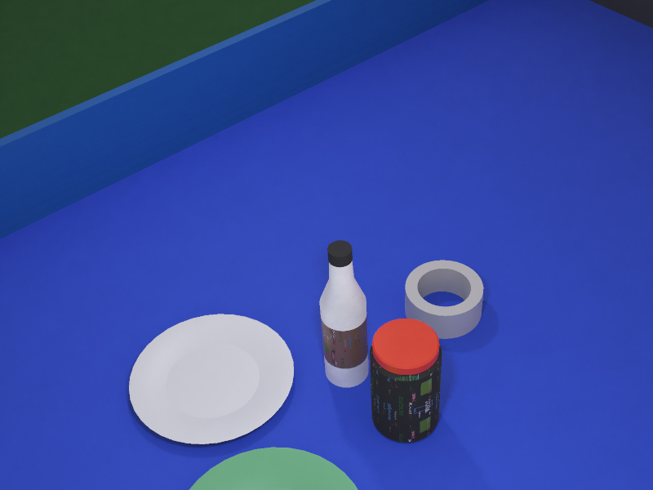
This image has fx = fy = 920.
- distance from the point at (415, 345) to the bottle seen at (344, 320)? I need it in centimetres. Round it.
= 10
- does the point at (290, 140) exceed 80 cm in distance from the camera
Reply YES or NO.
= YES
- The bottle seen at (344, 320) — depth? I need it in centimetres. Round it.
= 116
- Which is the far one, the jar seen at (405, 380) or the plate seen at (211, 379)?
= plate
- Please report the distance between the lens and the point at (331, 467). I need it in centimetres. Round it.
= 115
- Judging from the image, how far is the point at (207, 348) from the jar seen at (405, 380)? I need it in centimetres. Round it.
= 34
